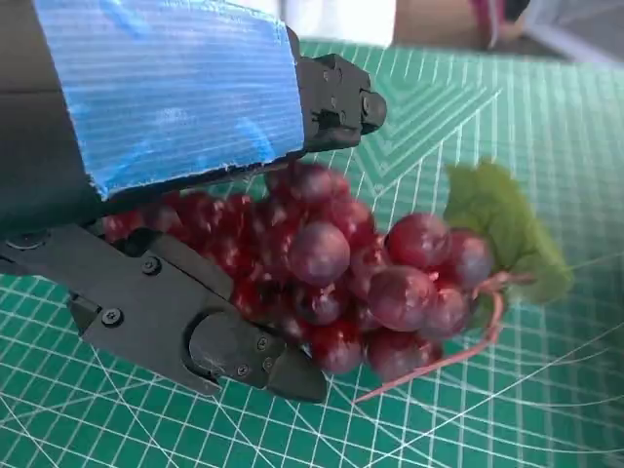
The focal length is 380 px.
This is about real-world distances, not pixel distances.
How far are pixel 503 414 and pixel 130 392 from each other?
140 millimetres

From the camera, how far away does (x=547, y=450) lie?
0.129 meters

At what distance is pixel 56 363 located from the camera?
155mm

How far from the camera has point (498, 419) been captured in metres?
0.136

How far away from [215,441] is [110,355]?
58 mm

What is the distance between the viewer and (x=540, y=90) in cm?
25.9

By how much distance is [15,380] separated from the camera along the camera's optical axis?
0.151 meters

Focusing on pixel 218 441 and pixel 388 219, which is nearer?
pixel 218 441

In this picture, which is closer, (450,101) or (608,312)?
(608,312)

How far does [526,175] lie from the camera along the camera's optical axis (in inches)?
8.26

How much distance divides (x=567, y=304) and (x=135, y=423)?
0.591ft

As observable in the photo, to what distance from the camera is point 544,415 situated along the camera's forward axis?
5.34 inches

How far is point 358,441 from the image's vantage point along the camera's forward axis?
13.3cm

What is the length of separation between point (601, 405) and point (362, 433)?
0.087m

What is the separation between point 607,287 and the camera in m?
0.166

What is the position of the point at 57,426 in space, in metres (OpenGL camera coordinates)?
(-0.094, -0.070, -0.140)

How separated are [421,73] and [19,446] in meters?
0.302

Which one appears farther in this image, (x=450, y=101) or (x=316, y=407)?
(x=450, y=101)

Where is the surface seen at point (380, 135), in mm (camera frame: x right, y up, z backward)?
(43, 62, -234)

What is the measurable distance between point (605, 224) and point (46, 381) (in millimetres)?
262

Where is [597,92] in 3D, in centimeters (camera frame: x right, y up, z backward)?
(19.4, 9.8, -25.6)
